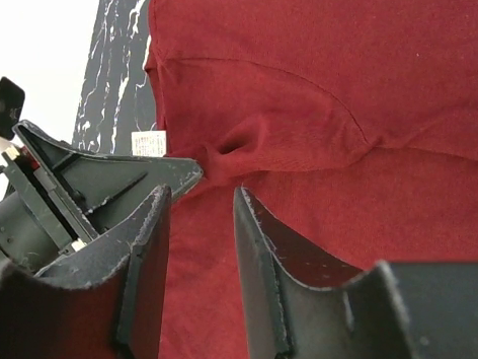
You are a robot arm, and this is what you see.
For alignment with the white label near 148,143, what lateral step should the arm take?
left 5 cm
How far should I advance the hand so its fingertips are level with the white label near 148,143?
about 17 cm
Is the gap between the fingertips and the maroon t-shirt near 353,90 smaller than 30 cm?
yes
